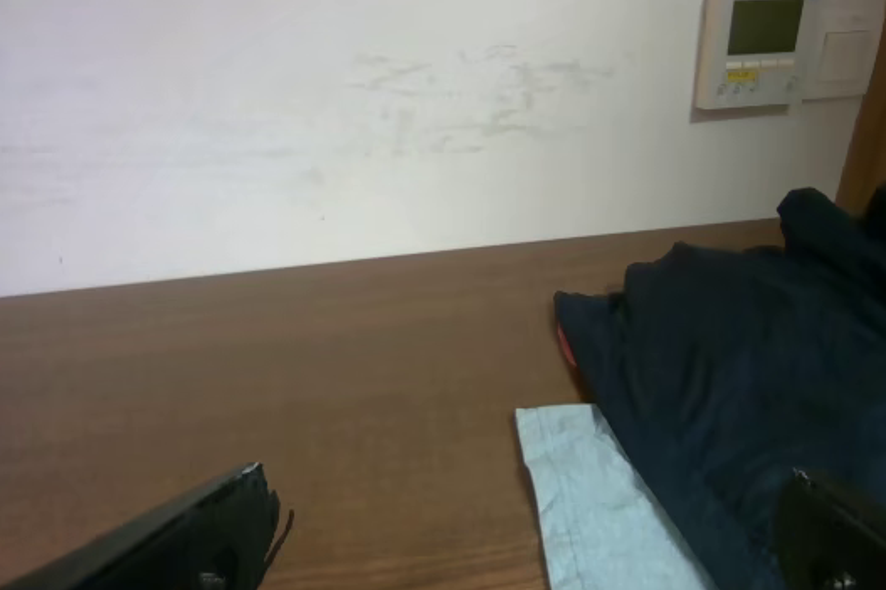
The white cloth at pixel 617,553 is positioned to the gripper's right.
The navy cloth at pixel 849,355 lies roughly 330 mm from the fingertips.
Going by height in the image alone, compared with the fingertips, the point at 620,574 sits lower.
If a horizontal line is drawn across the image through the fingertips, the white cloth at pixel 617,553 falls below it.
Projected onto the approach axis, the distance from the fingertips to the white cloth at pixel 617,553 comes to 123 mm.
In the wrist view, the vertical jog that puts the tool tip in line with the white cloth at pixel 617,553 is 162 mm down.
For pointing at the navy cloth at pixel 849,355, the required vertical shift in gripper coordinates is down.
